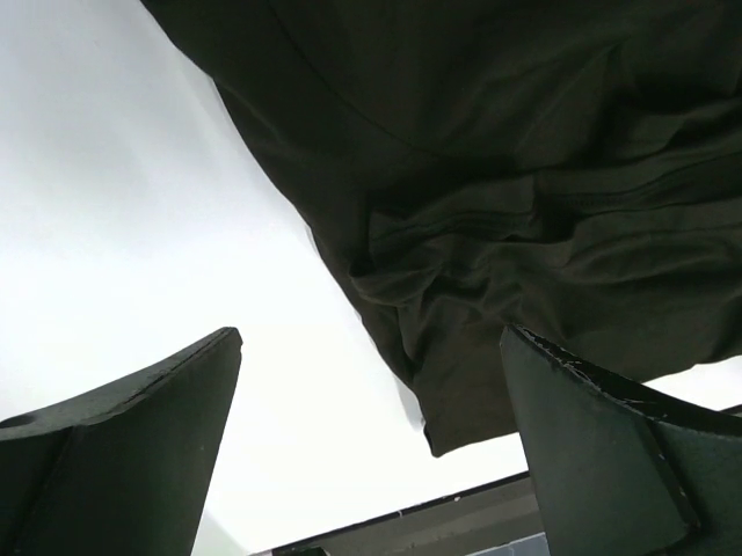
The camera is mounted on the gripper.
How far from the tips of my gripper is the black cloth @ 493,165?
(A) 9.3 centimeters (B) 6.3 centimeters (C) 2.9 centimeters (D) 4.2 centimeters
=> A
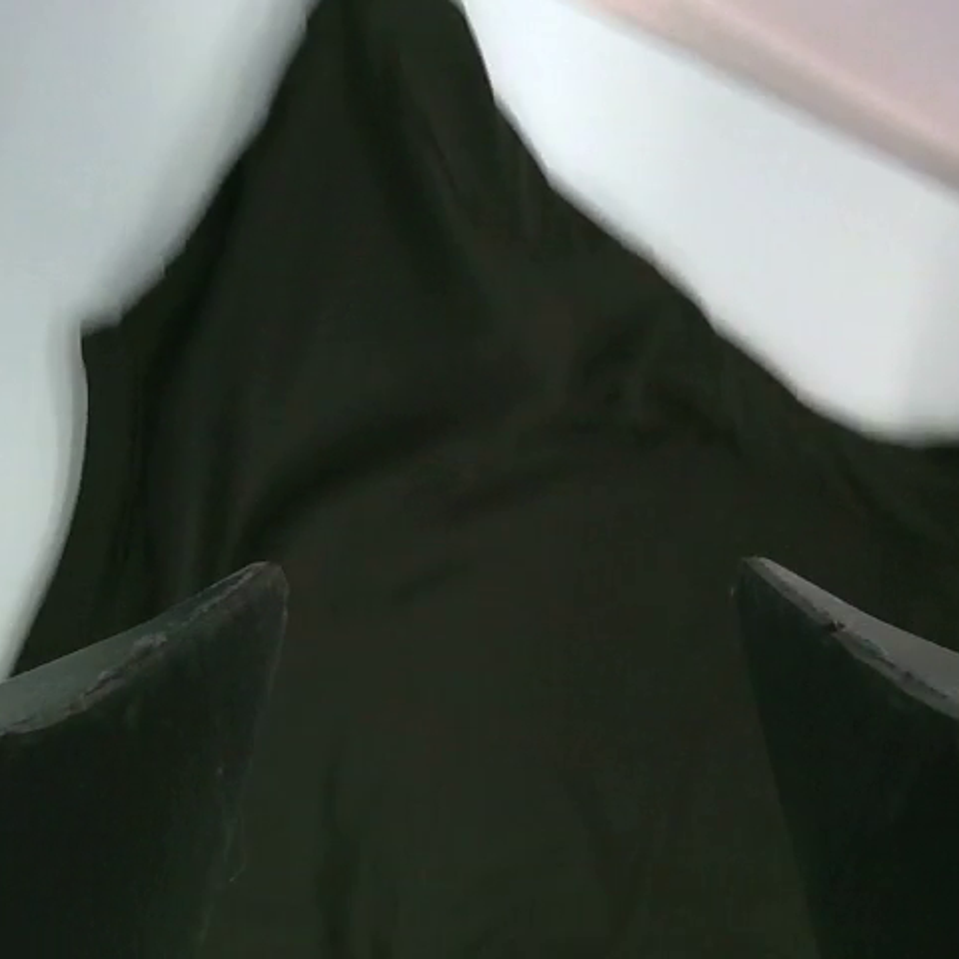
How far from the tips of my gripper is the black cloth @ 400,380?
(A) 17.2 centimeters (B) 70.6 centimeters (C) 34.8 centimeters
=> A
